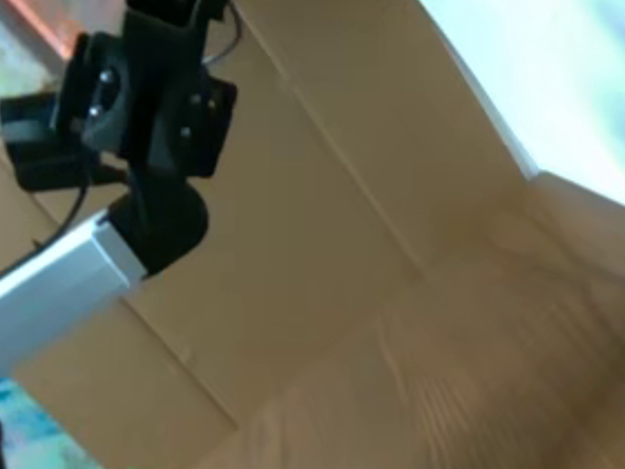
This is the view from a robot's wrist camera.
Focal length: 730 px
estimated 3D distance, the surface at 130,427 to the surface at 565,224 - 74 centimetres
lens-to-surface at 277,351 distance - 116 centimetres
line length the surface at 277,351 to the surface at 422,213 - 32 centimetres
